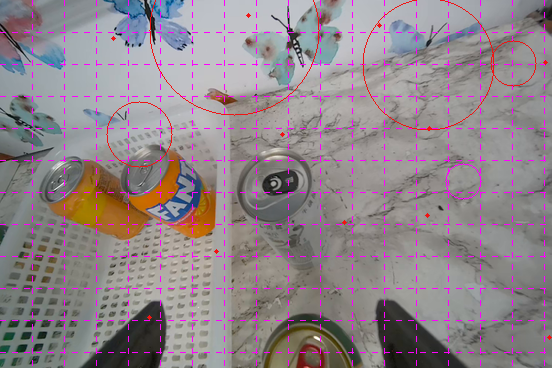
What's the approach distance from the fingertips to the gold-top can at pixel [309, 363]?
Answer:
2.1 centimeters
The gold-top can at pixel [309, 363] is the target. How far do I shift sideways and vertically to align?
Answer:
Right by 2.5 centimeters, down by 6.5 centimeters
